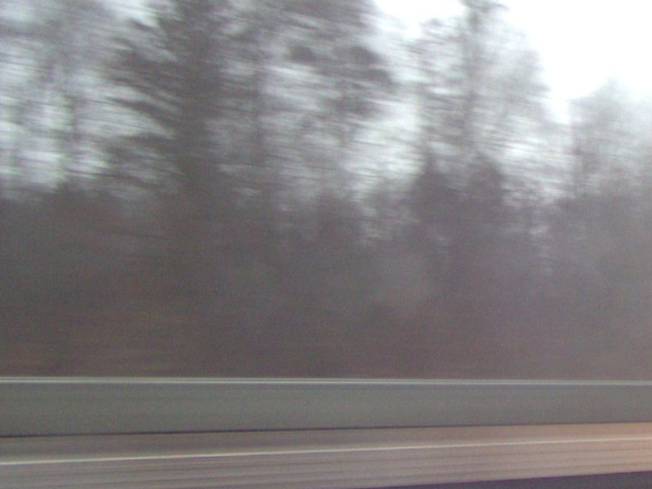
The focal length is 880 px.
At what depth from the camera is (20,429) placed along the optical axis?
3108 millimetres

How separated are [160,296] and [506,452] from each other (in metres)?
30.1

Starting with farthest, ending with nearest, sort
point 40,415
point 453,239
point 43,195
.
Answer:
point 453,239 → point 43,195 → point 40,415

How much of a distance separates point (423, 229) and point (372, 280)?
864cm

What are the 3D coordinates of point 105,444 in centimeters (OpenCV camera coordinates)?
(-74, 66, 317)

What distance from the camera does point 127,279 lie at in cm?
3333

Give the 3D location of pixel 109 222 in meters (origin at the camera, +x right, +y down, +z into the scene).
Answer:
(-7.26, -0.64, 33.24)

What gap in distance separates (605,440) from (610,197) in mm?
37600

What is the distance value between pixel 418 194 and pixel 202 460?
37835mm

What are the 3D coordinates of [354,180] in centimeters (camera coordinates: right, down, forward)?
(123, -236, 3507)

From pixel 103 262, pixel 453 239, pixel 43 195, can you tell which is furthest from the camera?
pixel 453 239

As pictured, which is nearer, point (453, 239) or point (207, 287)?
point (207, 287)

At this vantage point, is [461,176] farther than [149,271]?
Yes

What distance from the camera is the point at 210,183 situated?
31.0 m

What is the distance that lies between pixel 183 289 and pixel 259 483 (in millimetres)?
32194

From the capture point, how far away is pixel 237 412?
10.8ft

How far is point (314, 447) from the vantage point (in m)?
3.57

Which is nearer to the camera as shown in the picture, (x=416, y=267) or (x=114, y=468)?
(x=114, y=468)

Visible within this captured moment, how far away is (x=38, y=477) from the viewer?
10.7 ft

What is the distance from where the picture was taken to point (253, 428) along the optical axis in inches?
131

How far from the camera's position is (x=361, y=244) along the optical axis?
33.2 m

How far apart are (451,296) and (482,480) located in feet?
129

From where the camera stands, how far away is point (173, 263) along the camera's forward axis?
32593mm
